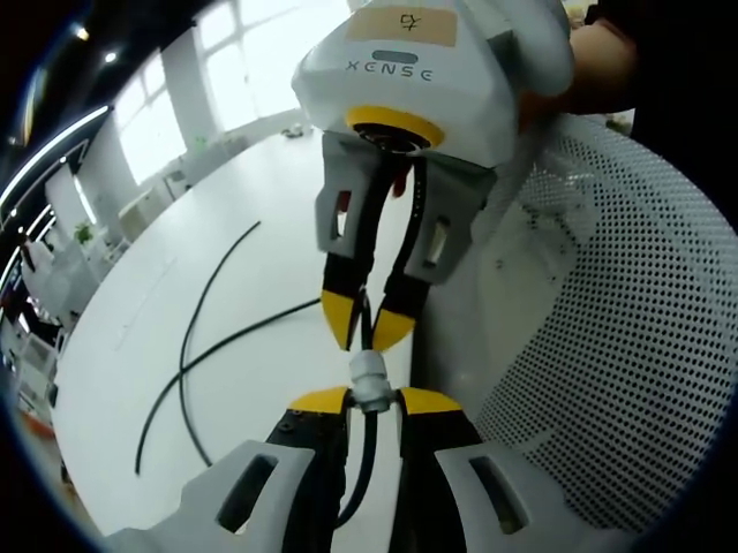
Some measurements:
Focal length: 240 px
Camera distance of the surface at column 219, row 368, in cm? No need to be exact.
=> 25 cm
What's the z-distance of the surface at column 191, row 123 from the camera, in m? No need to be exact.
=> 1.76 m
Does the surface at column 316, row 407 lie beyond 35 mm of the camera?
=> Yes
